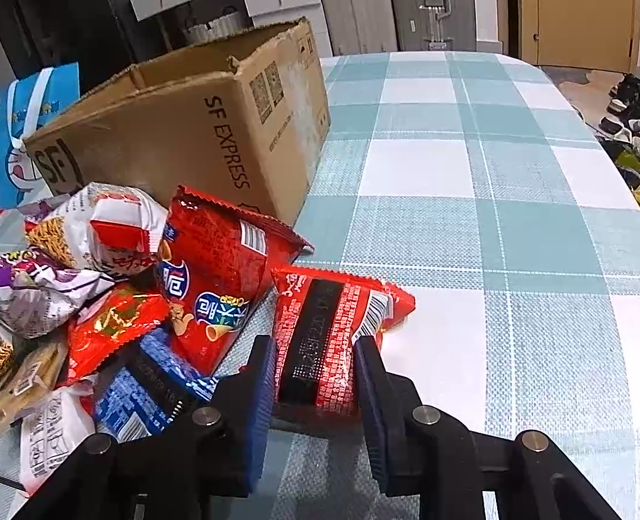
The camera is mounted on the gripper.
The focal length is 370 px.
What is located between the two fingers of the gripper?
A red snack packet with a black stripe
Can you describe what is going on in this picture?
A black two-fingered gripper is positioned around a red snack packet on a table with a checkered cloth. More colorful snack packets are piled to the left, with an open cardboard box and a blue bag behind them. Cabinets, a door and some shoes can be seen in the background.
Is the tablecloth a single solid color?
No, it is checkered.
how far is it the red bag @ x=332, y=340 to the spot at x=101, y=50
I need it in inches. Round it. Digits only.
98
